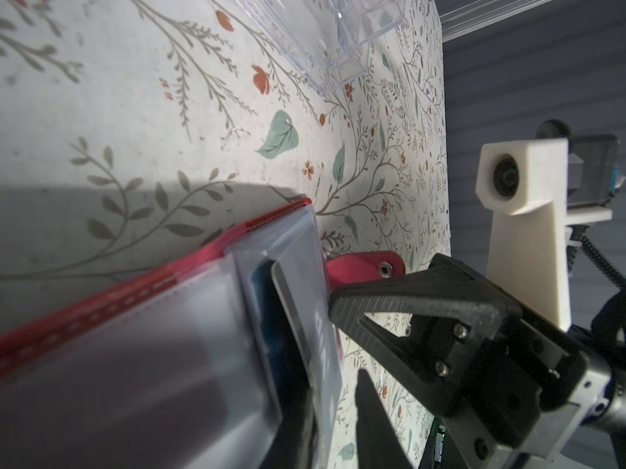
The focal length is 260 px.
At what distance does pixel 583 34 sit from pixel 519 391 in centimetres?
71.1

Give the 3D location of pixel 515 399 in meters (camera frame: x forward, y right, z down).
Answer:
(0.104, 0.085, 0.065)

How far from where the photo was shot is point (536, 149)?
0.100 m

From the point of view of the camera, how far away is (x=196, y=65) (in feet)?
0.335

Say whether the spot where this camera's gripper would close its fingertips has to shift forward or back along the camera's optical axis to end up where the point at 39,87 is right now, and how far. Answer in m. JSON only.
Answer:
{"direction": "back", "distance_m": 0.025}

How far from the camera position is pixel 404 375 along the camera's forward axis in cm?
12.9

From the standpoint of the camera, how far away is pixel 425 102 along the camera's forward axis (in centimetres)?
41.3

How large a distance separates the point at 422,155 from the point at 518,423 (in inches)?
13.82

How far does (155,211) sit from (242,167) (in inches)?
1.60

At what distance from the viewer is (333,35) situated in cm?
18.3

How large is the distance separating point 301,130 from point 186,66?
66mm

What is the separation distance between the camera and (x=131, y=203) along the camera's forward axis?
0.085 metres

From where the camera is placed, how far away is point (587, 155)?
0.309ft

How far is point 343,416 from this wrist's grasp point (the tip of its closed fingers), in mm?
112

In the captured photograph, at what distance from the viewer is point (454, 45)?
60.7 cm

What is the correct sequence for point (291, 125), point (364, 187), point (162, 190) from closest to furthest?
point (162, 190)
point (291, 125)
point (364, 187)

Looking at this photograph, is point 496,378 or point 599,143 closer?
point 599,143

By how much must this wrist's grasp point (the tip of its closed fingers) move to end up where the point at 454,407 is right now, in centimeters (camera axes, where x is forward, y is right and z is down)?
(2.4, 5.9, 2.6)

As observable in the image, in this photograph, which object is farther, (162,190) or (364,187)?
(364,187)

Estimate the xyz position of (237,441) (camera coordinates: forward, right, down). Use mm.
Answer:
(93, -25, 67)

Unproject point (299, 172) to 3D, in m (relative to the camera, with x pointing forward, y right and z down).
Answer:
(0.151, -0.007, -0.033)

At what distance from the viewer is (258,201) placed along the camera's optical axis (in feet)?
0.410

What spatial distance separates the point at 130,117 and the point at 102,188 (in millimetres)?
22

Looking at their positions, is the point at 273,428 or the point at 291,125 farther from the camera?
the point at 291,125

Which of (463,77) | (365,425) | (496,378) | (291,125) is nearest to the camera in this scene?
(365,425)

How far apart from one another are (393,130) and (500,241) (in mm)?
184

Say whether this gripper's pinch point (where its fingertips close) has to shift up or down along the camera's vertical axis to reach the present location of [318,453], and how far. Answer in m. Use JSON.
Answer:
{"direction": "down", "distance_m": 0.018}
